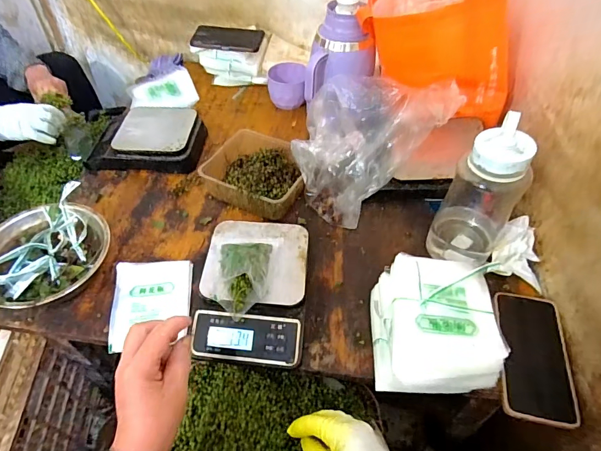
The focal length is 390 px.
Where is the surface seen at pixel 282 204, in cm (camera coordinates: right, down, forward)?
(-3.2, -3.4, 66.6)

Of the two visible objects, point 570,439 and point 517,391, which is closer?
point 570,439

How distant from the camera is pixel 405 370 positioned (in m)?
0.46

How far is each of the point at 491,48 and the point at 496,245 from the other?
309 mm

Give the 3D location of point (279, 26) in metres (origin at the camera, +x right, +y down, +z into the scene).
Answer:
(-0.055, -0.473, 0.968)

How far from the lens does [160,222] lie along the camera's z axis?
671 mm

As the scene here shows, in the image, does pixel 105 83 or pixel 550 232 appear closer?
pixel 550 232

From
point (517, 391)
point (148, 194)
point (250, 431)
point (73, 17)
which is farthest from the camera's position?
point (73, 17)

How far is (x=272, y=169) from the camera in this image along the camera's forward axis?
71.4 cm

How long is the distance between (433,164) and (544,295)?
250 mm

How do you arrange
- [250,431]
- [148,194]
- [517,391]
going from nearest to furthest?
[250,431] → [517,391] → [148,194]

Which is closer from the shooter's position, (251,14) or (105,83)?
(251,14)

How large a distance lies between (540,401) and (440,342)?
20.3 cm

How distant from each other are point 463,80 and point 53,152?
863 millimetres

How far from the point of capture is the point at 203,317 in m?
0.52

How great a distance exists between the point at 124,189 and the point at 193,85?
1.164 feet

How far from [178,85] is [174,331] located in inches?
29.11

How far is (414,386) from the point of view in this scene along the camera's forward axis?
460 mm

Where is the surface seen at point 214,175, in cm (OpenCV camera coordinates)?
(-16.1, -9.1, 71.9)

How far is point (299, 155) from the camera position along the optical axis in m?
0.63

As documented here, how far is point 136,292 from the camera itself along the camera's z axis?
0.57m

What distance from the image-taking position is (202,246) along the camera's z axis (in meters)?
0.64

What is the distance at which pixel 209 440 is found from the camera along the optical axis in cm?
48.6
